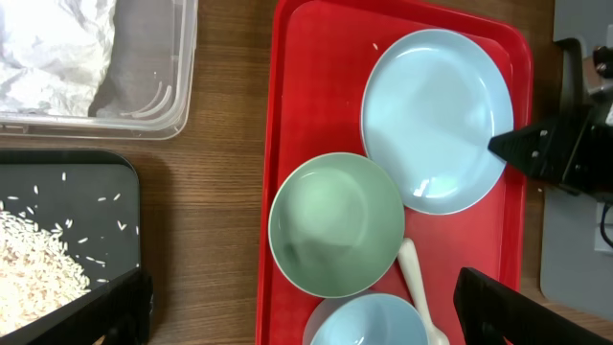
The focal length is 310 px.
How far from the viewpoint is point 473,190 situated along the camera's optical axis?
32.9cm

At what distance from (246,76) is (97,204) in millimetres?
162

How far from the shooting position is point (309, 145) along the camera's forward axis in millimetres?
292

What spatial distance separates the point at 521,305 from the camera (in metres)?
0.07

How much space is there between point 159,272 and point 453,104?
1.081 ft

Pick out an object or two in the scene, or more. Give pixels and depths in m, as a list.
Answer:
- napkin (48, 48): 0.215 m

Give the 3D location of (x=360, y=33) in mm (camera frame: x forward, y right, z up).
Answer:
(304, 52, 138)

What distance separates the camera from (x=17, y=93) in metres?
0.20

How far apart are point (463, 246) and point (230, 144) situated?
0.27m

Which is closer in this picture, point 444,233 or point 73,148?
point 73,148

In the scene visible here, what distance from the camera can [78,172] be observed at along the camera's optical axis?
240 mm

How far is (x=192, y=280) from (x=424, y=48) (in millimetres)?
314

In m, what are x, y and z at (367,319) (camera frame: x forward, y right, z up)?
(0.296, 0.058, -0.140)

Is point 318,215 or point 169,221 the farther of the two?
point 318,215

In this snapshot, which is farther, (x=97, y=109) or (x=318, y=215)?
(x=318, y=215)

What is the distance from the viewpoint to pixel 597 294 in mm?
324

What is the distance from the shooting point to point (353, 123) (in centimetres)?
30.4

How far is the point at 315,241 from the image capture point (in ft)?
0.95
